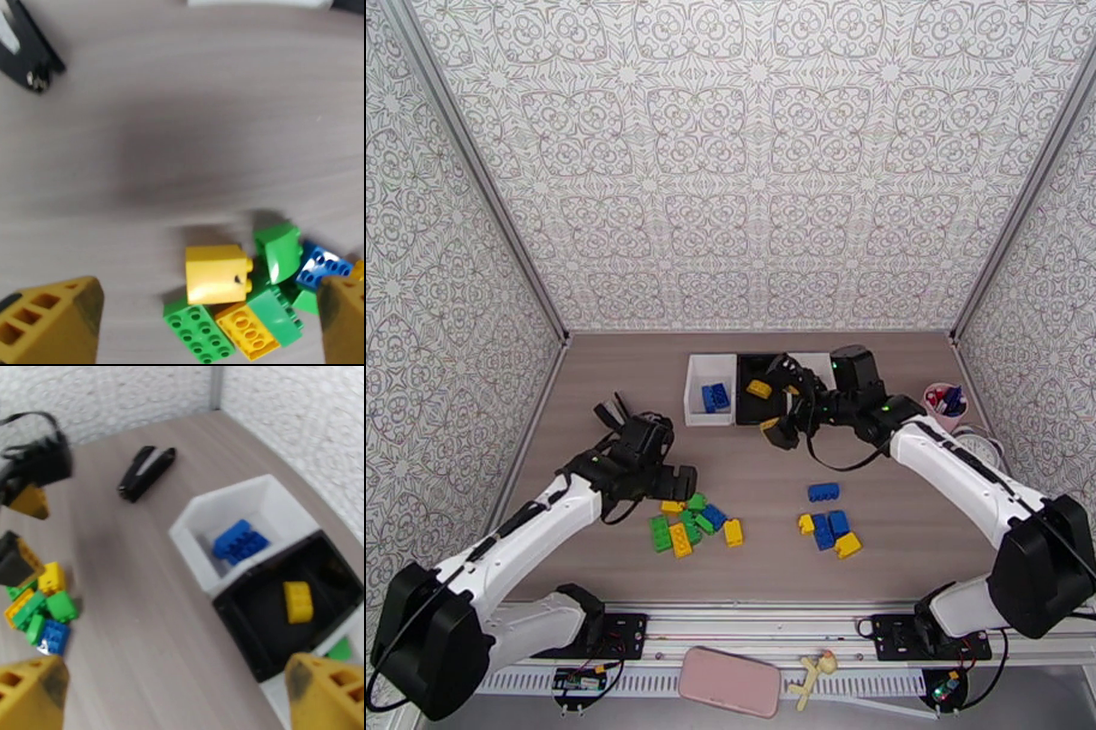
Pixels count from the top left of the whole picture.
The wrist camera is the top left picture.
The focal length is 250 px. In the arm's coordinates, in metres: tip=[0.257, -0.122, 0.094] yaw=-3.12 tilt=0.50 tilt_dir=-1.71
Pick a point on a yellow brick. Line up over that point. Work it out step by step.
Yellow brick: at (215, 274)
Going straight down, the gripper lands at: (198, 248)
Error right in the picture ≈ 0.010 m
Error up in the picture ≈ -0.013 m
Picture right, in the arm's axes = (cos(yaw), sin(yaw)) = (cos(-3.12), sin(-3.12)) = (-1.000, -0.022)
Picture up, in the arm's axes = (-sin(yaw), cos(yaw)) = (0.022, -1.000)
Move = error right × picture right + error up × picture up = 0.010 × (-1.000, -0.022) + (-0.013) × (0.022, -1.000) = (-0.010, 0.013) m
Goal = tip + move = (0.257, -0.122) + (-0.010, 0.013) = (0.247, -0.109) m
Distance to move = √((-0.010)² + 0.013²) = 0.016 m
Lined up before moving (within 0.02 m)? 0.016 < 0.02, so yes
